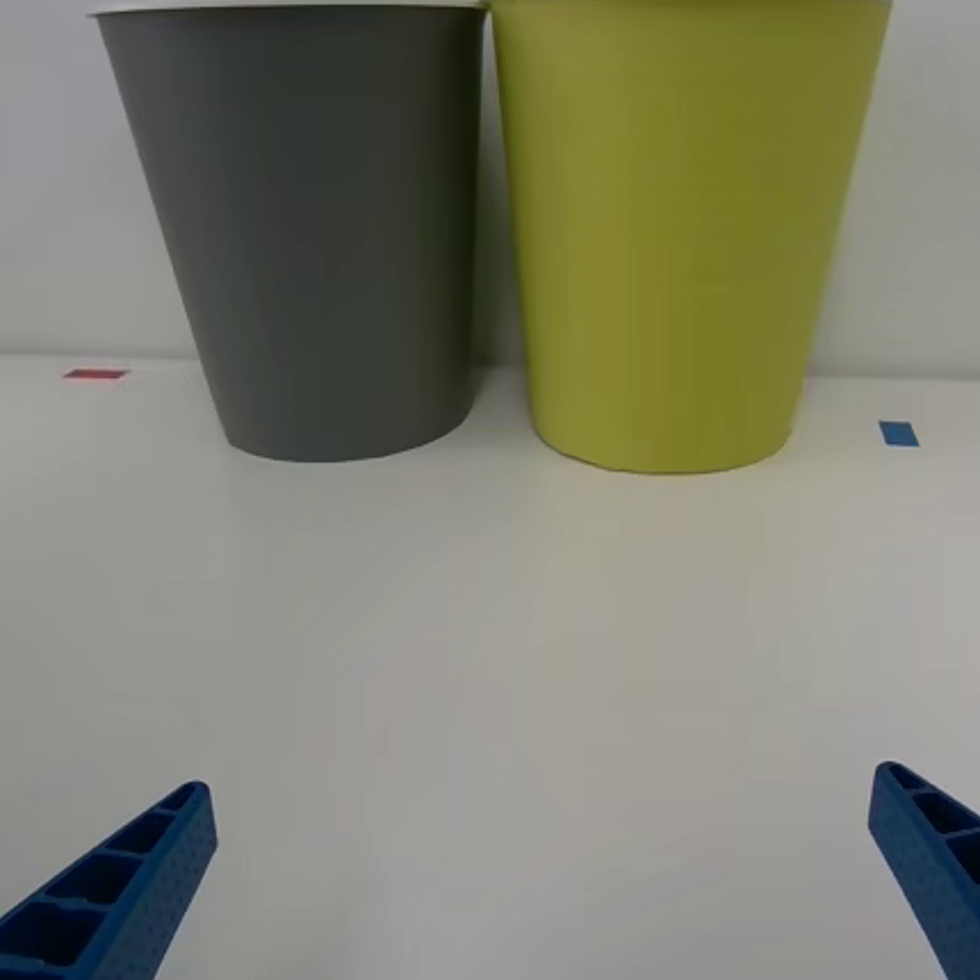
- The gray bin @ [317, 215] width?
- 16.5 cm
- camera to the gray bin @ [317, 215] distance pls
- 43.9 cm
